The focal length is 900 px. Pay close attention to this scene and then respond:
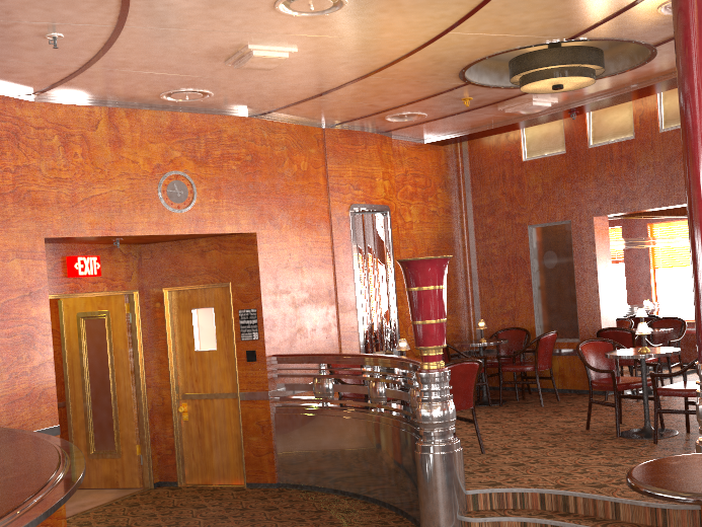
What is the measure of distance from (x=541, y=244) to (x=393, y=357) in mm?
4195

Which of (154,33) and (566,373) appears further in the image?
(566,373)

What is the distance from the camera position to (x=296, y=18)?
584cm

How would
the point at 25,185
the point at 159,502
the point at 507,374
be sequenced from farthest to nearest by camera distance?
1. the point at 507,374
2. the point at 159,502
3. the point at 25,185

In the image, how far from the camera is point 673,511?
5275 millimetres

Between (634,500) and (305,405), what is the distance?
3.69 meters

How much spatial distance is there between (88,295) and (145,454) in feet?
5.73

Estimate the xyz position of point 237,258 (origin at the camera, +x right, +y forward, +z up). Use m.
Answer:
(-1.09, 8.74, 0.04)

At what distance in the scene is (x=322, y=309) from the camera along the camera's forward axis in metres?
9.32

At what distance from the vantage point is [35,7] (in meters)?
5.33

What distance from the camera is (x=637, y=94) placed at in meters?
8.84

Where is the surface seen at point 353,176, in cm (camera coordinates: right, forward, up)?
(3, 974, 93)

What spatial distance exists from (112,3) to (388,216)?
527cm

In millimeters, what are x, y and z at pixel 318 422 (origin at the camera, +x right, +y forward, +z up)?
(-295, 8250, -1457)

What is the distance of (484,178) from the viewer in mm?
11409

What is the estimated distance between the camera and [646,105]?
9486mm

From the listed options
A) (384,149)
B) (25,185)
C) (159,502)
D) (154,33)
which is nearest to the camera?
(154,33)

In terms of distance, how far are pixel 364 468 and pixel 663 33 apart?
4.31 m

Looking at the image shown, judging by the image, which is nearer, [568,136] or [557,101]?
[557,101]

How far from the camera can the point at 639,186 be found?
31.5 ft

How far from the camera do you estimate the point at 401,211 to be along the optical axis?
10574 mm

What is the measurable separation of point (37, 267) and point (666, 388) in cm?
515

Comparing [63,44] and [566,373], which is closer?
[63,44]
